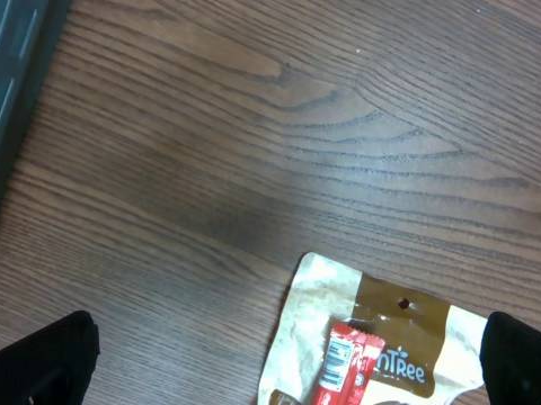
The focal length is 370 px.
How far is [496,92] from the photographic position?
236 millimetres

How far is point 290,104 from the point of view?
236 mm

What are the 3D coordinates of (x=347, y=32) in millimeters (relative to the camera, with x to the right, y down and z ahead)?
(49, -109, 230)

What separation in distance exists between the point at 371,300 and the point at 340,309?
23mm

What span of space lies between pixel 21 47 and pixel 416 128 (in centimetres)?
23.0

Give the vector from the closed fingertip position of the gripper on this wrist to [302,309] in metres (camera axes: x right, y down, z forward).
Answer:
(0.019, 0.038, 0.149)

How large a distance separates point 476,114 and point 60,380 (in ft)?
0.853

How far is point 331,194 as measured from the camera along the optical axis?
0.803ft

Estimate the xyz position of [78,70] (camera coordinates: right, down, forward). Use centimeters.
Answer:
(-12.1, -8.3, 23.3)

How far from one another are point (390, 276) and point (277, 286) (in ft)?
0.260

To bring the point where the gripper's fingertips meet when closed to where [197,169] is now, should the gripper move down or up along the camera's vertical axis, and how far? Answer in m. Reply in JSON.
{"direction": "up", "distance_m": 0.056}

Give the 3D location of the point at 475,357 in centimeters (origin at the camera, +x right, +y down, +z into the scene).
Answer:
(5.0, 3.8, 8.7)

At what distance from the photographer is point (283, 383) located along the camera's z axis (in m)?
0.252

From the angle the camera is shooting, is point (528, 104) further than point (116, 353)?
No

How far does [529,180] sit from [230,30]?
224 mm

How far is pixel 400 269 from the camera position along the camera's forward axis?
0.252 m

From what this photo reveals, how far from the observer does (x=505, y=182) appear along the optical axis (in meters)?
0.244

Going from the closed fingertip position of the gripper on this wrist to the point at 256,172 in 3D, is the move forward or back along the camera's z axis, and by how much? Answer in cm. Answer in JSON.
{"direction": "forward", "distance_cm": 14.8}

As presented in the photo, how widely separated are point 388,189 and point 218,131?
4.71 inches

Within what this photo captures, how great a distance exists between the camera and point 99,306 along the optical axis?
0.838 ft

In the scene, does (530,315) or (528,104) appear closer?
(528,104)

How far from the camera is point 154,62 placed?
233 millimetres

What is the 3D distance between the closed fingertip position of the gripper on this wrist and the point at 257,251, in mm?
155

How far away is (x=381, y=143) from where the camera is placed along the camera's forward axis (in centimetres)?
24.0
